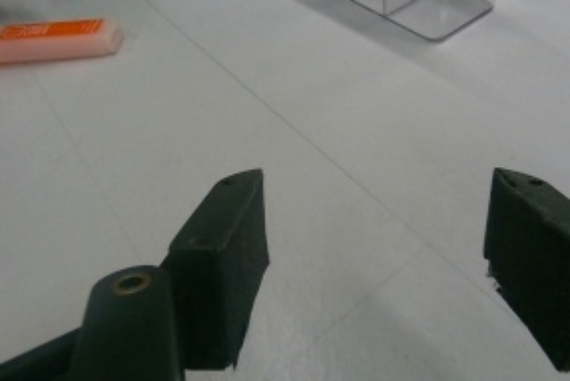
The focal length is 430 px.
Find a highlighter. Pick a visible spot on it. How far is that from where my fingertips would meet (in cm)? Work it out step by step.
Where the fingertips would meet: at (372, 202), depth: about 11.2 cm
Highlighter: at (58, 40), depth: about 27.1 cm
Ahead = object depth - fingertip depth = 27.1 - 11.2 = 15.9 cm
Right of the fingertips: about -18.5 cm
Down from the fingertips: about -9.2 cm
Total distance = sqrt(ahead^2 + right^2 + down^2) = sqrt(15.9^2 + (-18.5)^2 + (-9.2)^2) = 26.1 cm
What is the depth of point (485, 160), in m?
0.196
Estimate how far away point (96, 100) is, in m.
0.250
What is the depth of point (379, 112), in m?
0.223
